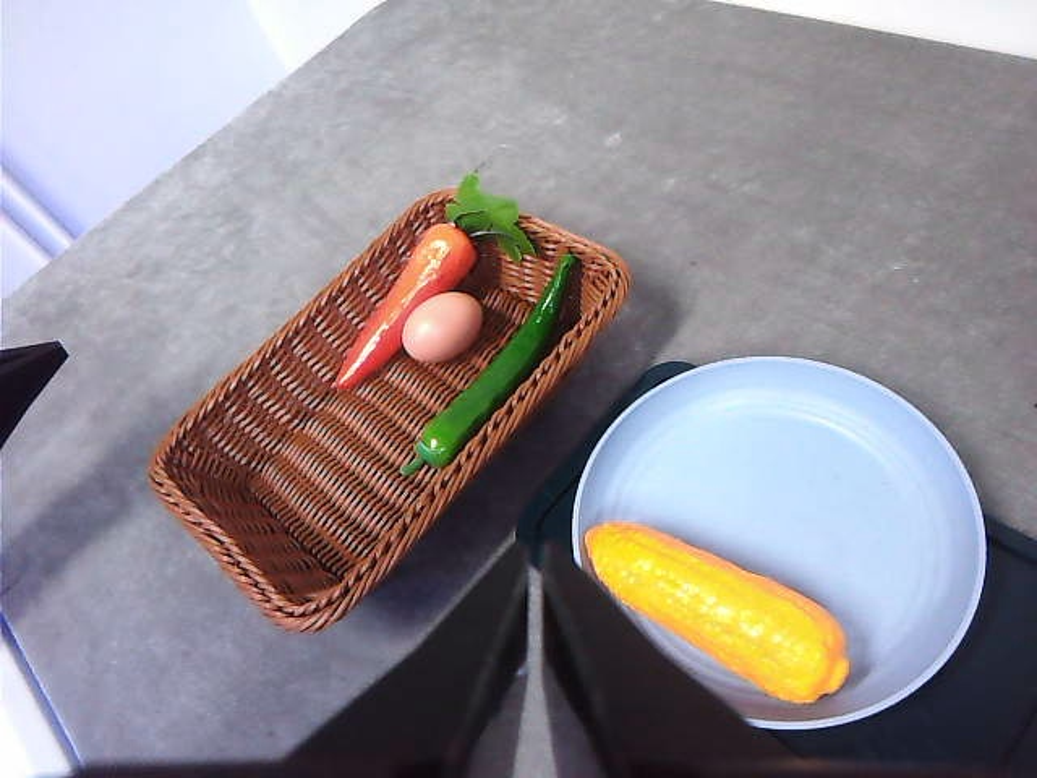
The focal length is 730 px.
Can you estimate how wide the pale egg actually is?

Roughly 53 mm

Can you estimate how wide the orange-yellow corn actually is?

Roughly 43 mm

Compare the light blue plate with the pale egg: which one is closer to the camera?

The light blue plate

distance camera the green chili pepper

Roughly 465 mm

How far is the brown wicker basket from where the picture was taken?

Roughly 503 mm

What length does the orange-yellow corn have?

Roughly 136 mm

